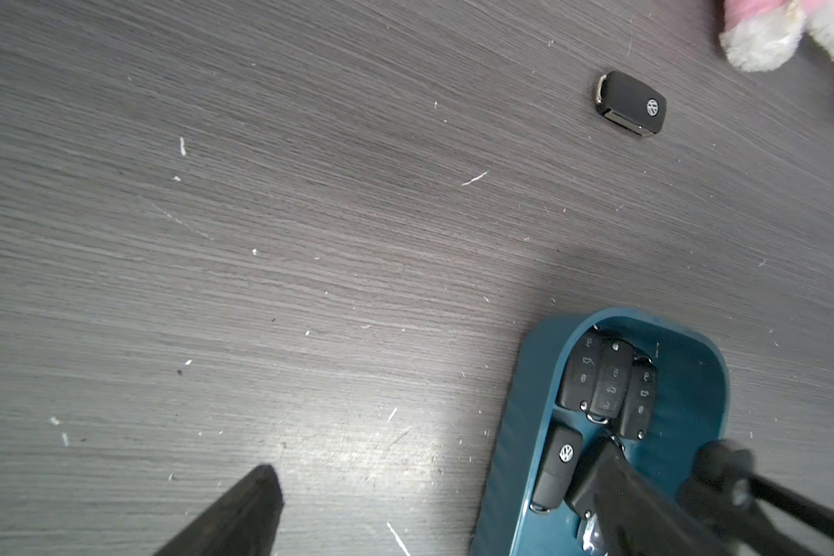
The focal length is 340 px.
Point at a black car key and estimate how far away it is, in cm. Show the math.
Pixel: (562, 448)
Opposite edges: (544, 512), (568, 428)
Span in the image = √((568 − 544)² + (512 − 428)²) = 87 px
Actual span ≈ 6.6 cm
Depth = focal length × actual span / span in the image = 340 × 6.6 / 87 = 25.8 cm
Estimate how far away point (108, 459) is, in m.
0.194
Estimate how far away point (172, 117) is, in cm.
19.6
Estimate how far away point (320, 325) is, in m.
0.227
